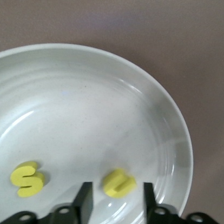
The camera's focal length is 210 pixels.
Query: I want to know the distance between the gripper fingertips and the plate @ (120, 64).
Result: roughly 9.9 cm
